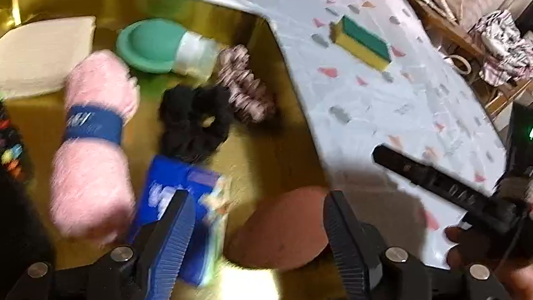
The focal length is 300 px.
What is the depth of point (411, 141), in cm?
38.8
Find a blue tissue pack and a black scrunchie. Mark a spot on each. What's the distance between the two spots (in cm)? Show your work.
Blue tissue pack: at (206, 188), depth ≈ 17.6 cm
Black scrunchie: at (190, 141), depth ≈ 20.2 cm
Gap in the image plane ≈ 3.0 cm
Depth gap = 20.2 − 17.6 = 2.6 cm
Distance = √(gap in the image plane² + depth gap²) = √(3.0² + 2.6²) = 4.0 cm
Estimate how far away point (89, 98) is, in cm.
16.9
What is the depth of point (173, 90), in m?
0.220
